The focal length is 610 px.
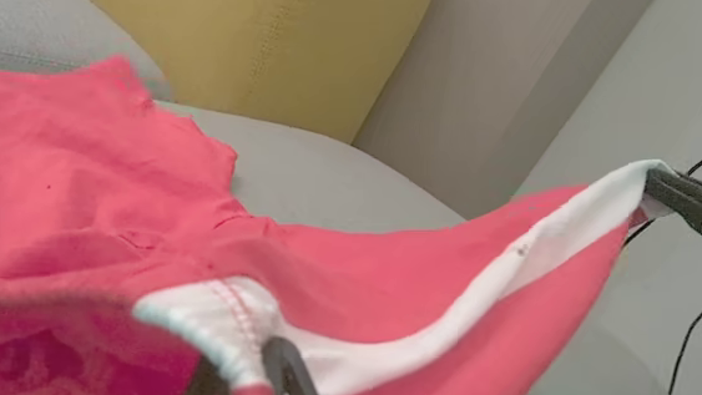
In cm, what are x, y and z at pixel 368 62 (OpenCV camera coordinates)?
(2.0, -18.8, 92.9)

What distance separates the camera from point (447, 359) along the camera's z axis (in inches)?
7.06

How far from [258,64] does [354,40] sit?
14.6cm

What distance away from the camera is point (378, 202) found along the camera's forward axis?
1.786 feet

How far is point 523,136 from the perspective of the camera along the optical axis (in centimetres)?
103.5

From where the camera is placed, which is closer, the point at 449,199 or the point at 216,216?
the point at 216,216

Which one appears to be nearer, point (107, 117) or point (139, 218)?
point (139, 218)

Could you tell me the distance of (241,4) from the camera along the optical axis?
0.780m

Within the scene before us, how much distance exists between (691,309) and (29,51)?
103.5 centimetres

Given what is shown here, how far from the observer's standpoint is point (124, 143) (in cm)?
32.6

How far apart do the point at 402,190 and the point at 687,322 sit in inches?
26.52

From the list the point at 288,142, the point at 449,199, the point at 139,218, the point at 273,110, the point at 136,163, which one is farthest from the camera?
the point at 449,199

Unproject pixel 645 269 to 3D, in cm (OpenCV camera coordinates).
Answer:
(48.7, 12.5, 109.1)

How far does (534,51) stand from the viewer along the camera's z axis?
0.932 metres

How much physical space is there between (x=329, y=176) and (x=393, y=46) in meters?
0.468

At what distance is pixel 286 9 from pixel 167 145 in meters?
0.449

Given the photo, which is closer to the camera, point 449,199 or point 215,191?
point 215,191

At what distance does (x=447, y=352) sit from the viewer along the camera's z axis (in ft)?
0.591

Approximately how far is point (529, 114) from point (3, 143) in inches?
33.31

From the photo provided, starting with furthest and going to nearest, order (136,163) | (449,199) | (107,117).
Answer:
(449,199) → (107,117) → (136,163)

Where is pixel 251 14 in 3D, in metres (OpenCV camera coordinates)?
(-0.123, -0.220, 0.777)

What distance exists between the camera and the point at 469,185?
974mm

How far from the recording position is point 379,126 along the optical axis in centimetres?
104.0
